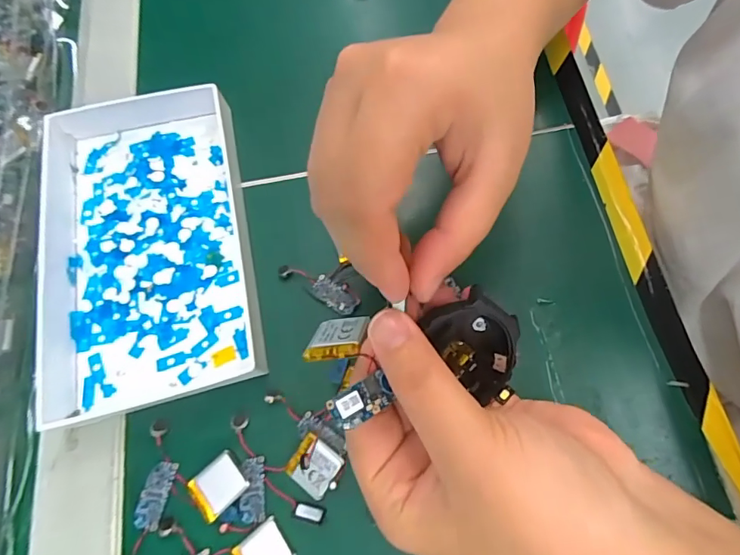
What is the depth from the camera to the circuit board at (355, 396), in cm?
15.6
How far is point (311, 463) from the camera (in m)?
0.222
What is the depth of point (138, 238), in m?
0.240
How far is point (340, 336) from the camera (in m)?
0.176
